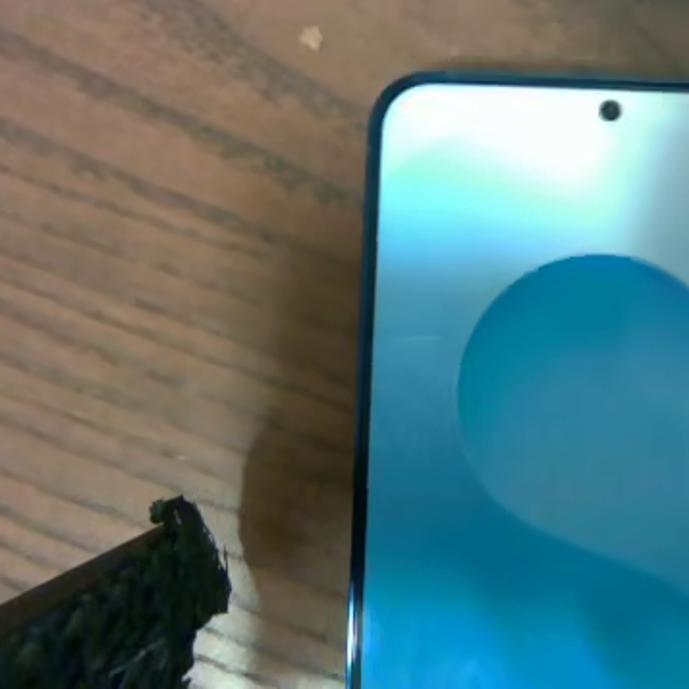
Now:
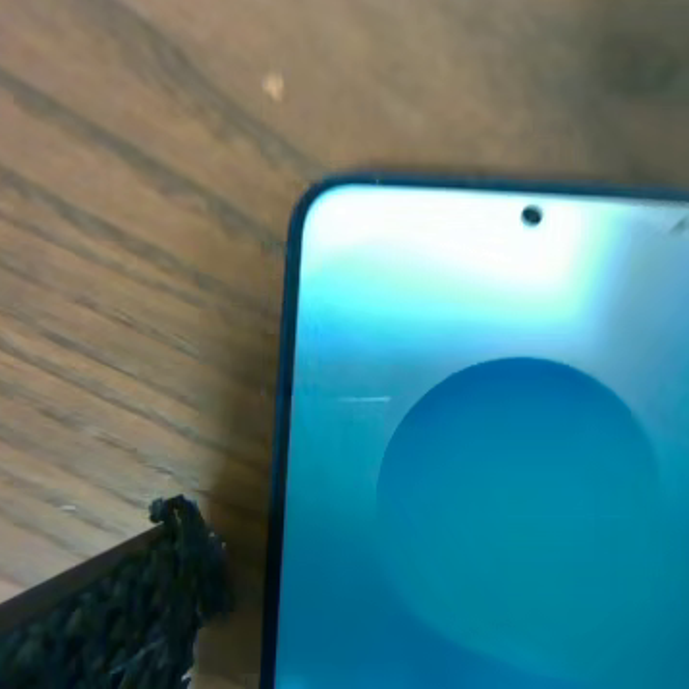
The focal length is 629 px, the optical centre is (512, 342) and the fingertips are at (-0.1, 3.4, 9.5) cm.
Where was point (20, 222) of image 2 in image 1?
[99, 202]
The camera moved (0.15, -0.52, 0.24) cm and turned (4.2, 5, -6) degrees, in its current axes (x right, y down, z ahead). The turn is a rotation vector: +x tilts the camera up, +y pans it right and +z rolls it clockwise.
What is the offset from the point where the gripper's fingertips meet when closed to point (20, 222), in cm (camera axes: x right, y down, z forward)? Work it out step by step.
Same point in image 1: (99, 202)
Lens distortion: small
Corrected for the turn = (99, 202) rotated by (-4.2, -5, 6) degrees = (39, 195)
Parallax in y = 195 - 222 = -27 px
Pixels from centre = 195 - 342 = -147 px
Depth = (focal length * move down - pixels from centre * move ahead) / parallax = (629 * (-0.52) - (-147) * 0.24) / (-27) = (-327.08 - (-35.28)) / (-27) = -291.8 / (-27) = 10.8 cm
Right of the camera ~ -8.6 cm
Down from the camera ~ -2.1 cm
Offset = (right, down, depth) - fingertips = (-8.6, -2.1, 10.8) - (-0.1, 3.4, 9.5) = (-8.5, -5.5, 1.3) cm
Between the fingers? no
